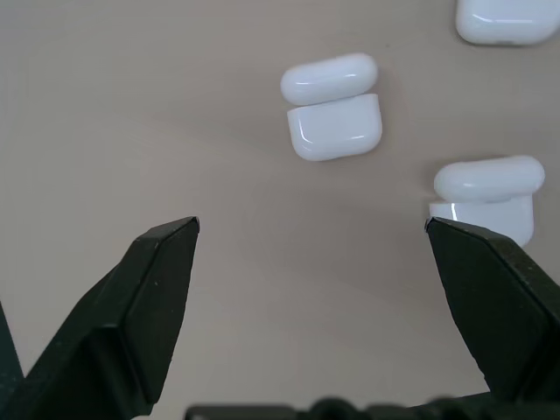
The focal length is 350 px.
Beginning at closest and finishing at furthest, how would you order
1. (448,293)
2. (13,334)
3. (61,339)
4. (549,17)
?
(61,339)
(448,293)
(549,17)
(13,334)

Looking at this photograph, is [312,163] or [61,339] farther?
[312,163]

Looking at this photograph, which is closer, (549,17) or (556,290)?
(556,290)

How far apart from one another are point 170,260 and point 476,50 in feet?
0.613

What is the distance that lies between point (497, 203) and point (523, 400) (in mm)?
127

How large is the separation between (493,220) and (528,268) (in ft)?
0.379

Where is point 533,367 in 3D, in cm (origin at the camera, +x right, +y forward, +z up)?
(4.6, 6.2, -2.8)

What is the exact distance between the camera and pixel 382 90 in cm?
18.4

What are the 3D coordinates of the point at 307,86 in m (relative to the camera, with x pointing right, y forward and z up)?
(0.014, 0.172, 0.064)

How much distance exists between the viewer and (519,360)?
0.065m

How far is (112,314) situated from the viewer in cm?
5.9

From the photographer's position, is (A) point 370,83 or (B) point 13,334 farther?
(B) point 13,334

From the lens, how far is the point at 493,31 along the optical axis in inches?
6.42

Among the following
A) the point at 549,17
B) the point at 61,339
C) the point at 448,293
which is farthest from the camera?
the point at 549,17

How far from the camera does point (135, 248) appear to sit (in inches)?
2.87

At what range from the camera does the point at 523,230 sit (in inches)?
6.68

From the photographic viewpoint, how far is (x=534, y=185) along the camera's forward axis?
0.162 meters

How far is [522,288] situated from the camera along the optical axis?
6.5 cm

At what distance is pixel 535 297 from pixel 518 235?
0.426 feet

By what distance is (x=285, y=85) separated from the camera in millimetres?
176

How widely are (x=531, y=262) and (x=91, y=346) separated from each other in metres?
0.085

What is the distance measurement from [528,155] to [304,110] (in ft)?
0.394

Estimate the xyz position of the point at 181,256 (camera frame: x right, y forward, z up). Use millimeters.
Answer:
(-25, 86, -11)
